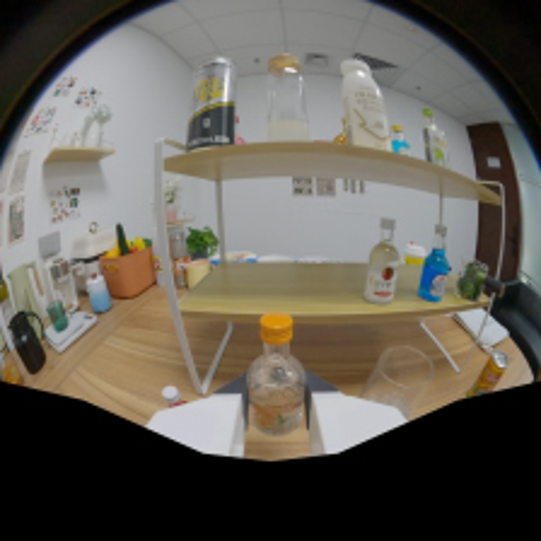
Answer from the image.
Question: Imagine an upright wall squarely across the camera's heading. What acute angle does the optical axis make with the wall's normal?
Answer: 18°.

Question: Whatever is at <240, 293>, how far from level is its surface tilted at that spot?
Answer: 1°.

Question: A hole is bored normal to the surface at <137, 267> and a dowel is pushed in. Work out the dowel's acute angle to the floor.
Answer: 8°.

